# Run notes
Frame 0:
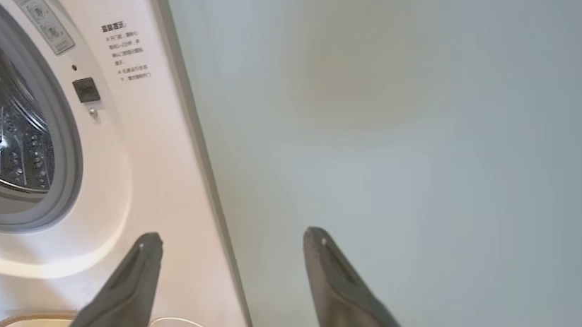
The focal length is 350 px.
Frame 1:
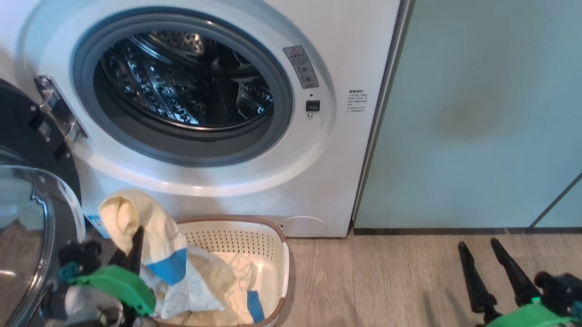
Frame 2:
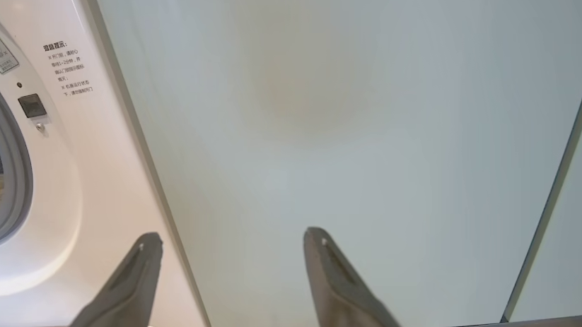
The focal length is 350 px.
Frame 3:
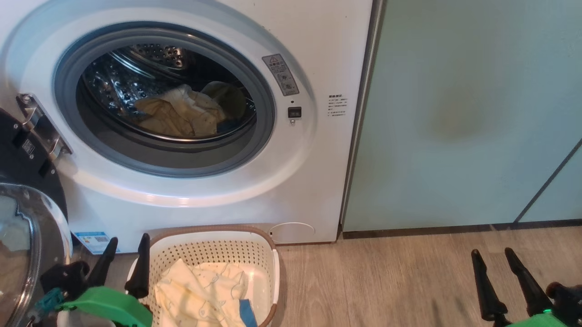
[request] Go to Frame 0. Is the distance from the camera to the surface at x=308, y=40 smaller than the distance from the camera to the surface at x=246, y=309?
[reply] yes
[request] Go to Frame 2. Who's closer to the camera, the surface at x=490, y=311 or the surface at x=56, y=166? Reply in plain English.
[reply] Checking the surface at x=490, y=311 against the surface at x=56, y=166, the one with less depth is the surface at x=56, y=166.
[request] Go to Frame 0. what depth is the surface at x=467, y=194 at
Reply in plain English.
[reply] Judging by eye, the surface at x=467, y=194 is 345 millimetres from the camera.
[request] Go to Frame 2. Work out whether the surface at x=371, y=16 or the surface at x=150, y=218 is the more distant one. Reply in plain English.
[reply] Looking at the surface at x=371, y=16 and the surface at x=150, y=218, the one further back is the surface at x=150, y=218.
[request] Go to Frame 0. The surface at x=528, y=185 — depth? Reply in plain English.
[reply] The surface at x=528, y=185 sits 339 millimetres from the camera.
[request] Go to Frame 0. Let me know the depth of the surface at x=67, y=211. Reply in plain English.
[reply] The estimated depth of the surface at x=67, y=211 from the camera is 405 millimetres.
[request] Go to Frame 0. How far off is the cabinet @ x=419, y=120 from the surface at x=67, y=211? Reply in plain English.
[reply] distance from the surface at x=67, y=211 to the cabinet @ x=419, y=120 is roughly 417 millimetres
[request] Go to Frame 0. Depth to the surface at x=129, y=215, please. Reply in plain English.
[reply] The surface at x=129, y=215 has a depth from the camera of 373 millimetres.
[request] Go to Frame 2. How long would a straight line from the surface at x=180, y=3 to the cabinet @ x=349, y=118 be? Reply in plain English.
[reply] Between the surface at x=180, y=3 and the cabinet @ x=349, y=118, the distance is 180 millimetres.
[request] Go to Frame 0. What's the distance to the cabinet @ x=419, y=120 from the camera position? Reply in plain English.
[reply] The cabinet @ x=419, y=120 appears at a camera distance of 307 millimetres.
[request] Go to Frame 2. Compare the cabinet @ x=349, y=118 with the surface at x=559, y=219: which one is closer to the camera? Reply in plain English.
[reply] For the cabinet @ x=349, y=118 versus the surface at x=559, y=219, closer to the camera is the cabinet @ x=349, y=118.
